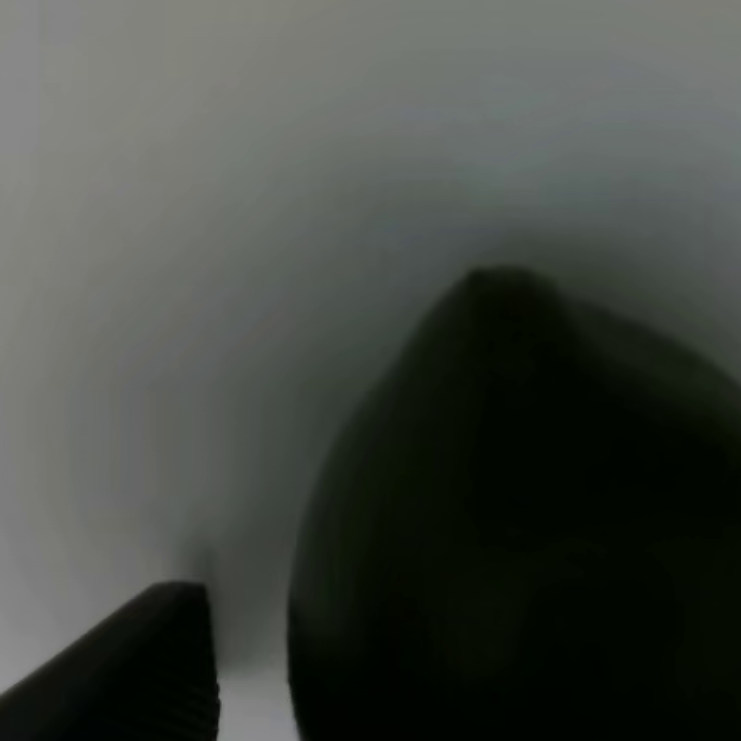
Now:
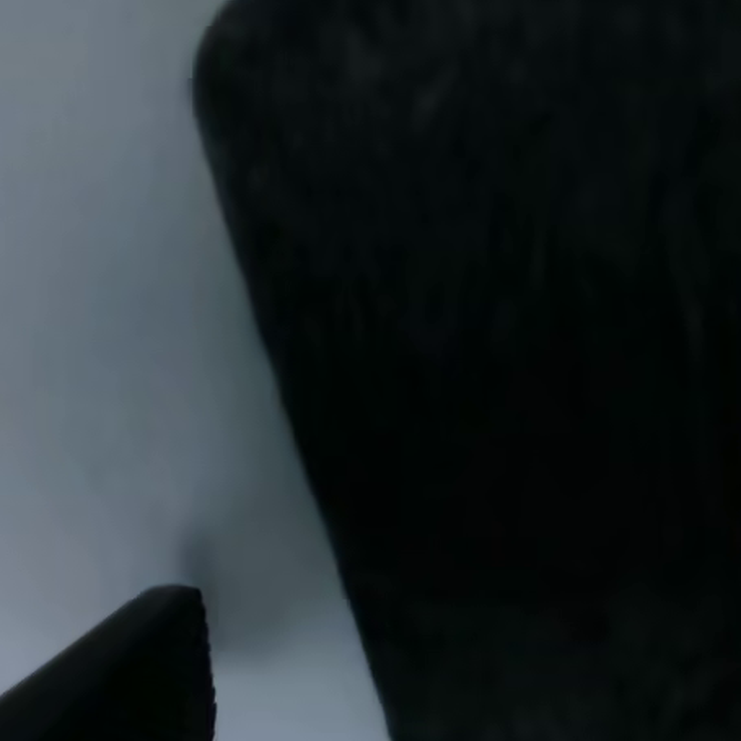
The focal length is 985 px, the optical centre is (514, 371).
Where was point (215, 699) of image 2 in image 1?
on the gripper
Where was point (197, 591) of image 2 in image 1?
on the gripper
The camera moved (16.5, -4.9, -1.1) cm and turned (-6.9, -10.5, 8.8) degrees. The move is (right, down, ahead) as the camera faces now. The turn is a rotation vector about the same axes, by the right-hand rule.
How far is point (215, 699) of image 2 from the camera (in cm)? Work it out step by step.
Match in image 1: it moves with the camera, so can't triangulate
Depth by eye ≈ 12.0 cm
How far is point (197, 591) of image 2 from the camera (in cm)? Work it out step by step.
Match in image 1: it moves with the camera, so can't triangulate
Depth by eye ≈ 11.7 cm
